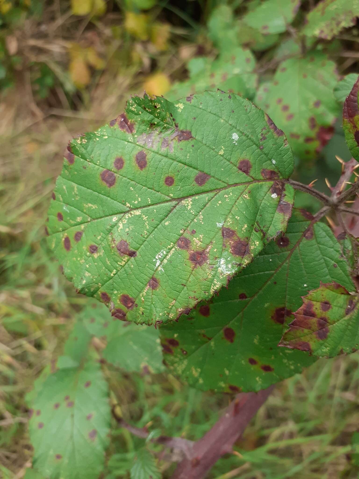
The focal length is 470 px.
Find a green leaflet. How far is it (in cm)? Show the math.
Position in the image: (169, 202)
Edges: (65, 275), (278, 130)
Apparent size = √((278 − 65)² + (275 − 130)²) = 258 px
True size ≈ 8.1 cm
Depth = focal length × true size / apparent size = 470 × 8.1 / 258 = 14.8 cm
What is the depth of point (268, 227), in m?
0.145
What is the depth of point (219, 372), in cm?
17.1
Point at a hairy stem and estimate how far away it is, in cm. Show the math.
Position in the image: (310, 191)
Edges: (287, 179), (331, 202)
Apparent size = √((331 − 287)² + (202 − 179)²) = 50 px
True size ≈ 1.6 cm
Depth = focal length × true size / apparent size = 470 × 1.6 / 50 = 15.0 cm
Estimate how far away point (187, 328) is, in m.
0.170
